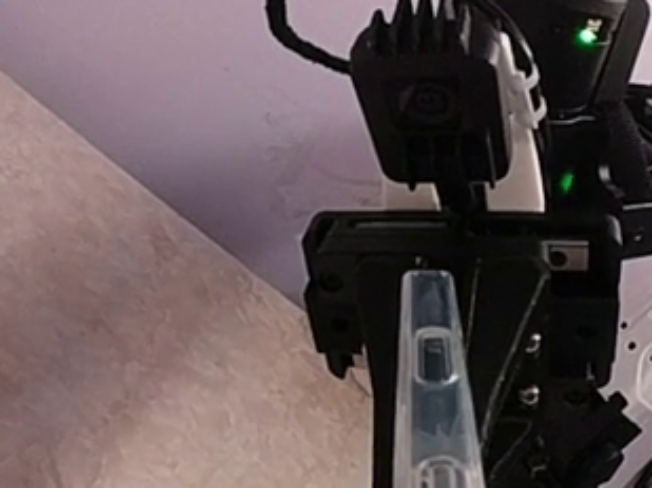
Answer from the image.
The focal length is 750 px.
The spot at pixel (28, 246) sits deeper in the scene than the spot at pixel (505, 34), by 277 mm.
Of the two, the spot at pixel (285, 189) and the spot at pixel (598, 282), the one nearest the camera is the spot at pixel (598, 282).
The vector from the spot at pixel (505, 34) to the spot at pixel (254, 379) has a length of 380 mm.
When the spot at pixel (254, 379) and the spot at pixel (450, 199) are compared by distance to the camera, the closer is the spot at pixel (450, 199).
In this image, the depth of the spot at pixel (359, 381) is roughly 625 mm.
